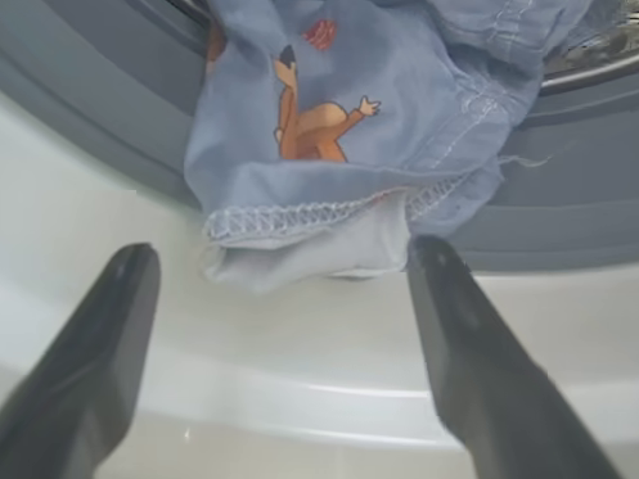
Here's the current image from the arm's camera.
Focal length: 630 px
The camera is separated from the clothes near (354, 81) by 170 mm.
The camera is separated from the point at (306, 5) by 187 mm.
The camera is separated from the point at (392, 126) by 168 mm.
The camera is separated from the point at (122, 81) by 147 mm.
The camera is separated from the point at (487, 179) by 176 mm.
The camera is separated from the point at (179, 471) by 246 mm.
